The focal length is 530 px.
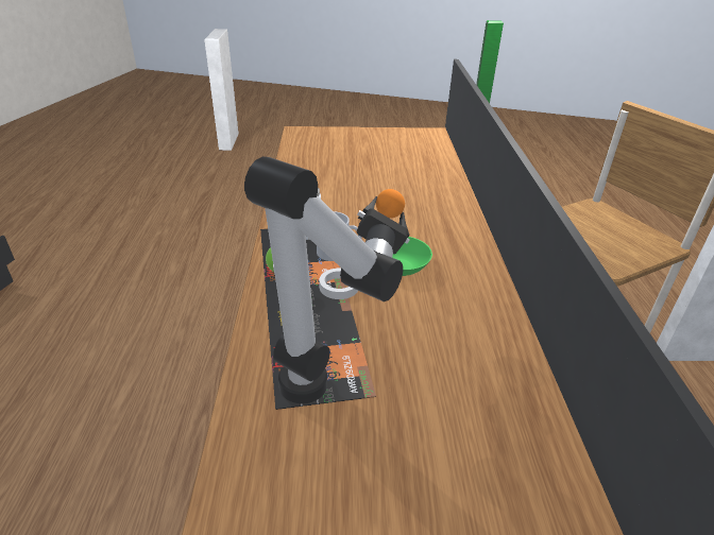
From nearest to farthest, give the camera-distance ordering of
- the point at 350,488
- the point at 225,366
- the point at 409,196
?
1. the point at 350,488
2. the point at 225,366
3. the point at 409,196

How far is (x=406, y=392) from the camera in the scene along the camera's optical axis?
1096 mm

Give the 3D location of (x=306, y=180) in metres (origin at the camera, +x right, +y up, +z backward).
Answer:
(-0.075, 0.129, -0.783)

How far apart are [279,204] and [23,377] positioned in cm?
163.2

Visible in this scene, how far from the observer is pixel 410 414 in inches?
41.31

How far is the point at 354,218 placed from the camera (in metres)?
1.676

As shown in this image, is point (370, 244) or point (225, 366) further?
point (225, 366)

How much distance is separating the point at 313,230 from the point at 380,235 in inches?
7.66

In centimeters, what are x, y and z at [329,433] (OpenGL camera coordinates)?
(-5.2, -31.7, -100.6)

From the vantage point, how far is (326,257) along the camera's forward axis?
57.79 inches

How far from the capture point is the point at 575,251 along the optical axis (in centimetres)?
104.8

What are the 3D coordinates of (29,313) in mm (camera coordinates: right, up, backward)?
(-1362, -192, -2160)

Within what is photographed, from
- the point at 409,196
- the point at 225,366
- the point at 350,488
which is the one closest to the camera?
the point at 350,488

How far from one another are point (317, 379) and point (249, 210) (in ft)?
6.531

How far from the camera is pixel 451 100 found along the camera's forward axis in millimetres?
2231

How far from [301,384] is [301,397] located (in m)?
0.025

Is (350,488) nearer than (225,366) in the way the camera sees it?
Yes

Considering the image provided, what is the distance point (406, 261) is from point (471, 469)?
652mm

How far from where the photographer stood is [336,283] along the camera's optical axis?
138.7cm

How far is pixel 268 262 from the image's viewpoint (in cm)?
138.3

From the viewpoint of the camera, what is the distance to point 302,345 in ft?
3.237

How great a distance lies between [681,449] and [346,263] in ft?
1.778

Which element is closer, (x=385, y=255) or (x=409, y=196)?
(x=385, y=255)
